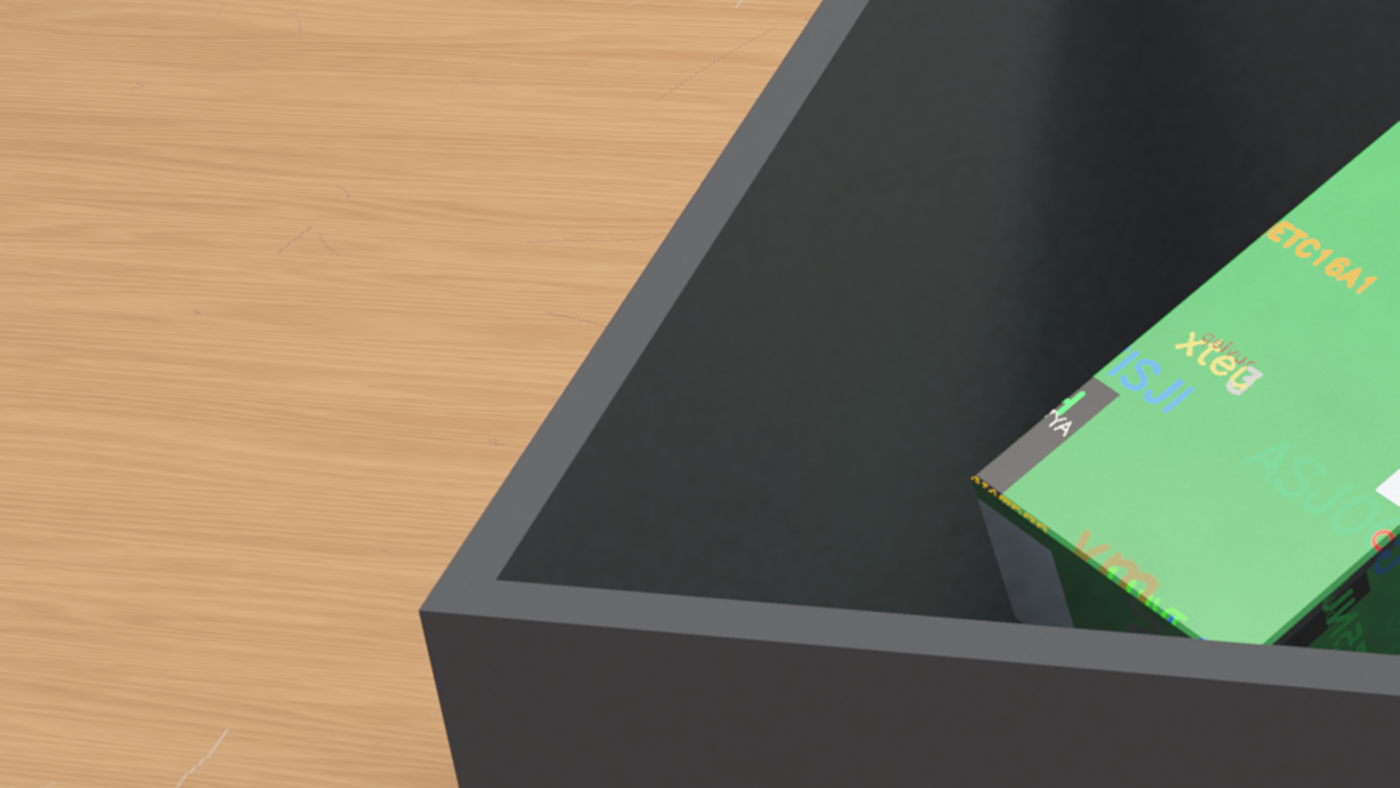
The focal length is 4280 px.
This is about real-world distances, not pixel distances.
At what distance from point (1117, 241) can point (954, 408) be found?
123mm

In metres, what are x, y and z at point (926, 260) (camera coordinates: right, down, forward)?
(0.046, -0.027, 0.869)

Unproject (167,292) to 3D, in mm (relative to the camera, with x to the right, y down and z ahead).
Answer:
(-152, -29, 1223)

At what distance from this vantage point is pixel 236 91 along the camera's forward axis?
4.342ft

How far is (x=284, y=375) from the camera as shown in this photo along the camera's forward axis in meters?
1.174

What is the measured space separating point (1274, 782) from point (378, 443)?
0.533 meters

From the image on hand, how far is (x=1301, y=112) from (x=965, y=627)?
384 millimetres

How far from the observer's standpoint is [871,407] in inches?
33.17

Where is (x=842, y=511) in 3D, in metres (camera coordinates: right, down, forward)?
(0.028, 0.023, 0.830)

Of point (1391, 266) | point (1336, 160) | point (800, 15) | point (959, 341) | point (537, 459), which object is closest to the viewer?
point (537, 459)

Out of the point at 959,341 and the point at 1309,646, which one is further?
the point at 959,341

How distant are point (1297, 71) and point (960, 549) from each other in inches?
6.59

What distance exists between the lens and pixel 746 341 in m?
0.775

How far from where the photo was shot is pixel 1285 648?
63.1cm

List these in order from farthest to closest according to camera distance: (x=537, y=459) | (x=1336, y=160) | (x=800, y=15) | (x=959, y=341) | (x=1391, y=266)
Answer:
1. (x=800, y=15)
2. (x=1336, y=160)
3. (x=959, y=341)
4. (x=1391, y=266)
5. (x=537, y=459)

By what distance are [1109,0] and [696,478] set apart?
0.872 feet

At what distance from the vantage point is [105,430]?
116.4cm

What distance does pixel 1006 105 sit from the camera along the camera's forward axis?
0.913 metres

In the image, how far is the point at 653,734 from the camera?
0.671 metres

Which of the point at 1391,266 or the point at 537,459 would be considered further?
the point at 1391,266

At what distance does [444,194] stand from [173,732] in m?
0.257

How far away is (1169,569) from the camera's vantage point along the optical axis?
757 millimetres
